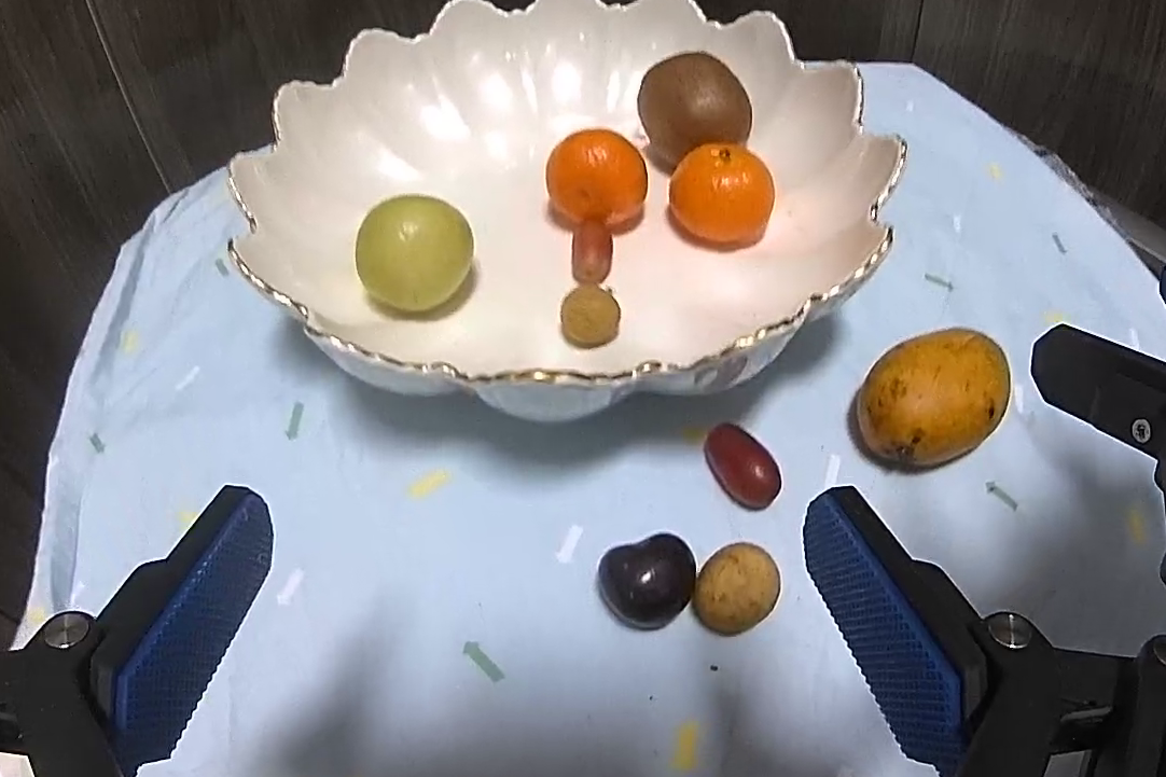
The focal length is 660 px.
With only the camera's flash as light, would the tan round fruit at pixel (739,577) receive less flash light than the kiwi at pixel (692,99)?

no

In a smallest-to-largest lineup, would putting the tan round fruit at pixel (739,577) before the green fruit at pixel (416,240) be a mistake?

no

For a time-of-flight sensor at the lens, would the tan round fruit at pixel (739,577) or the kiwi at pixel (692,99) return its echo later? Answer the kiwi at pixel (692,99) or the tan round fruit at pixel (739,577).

the kiwi

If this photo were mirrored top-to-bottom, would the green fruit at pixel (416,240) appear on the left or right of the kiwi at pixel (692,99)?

left

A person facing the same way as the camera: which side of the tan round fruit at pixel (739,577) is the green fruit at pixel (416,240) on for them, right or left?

left

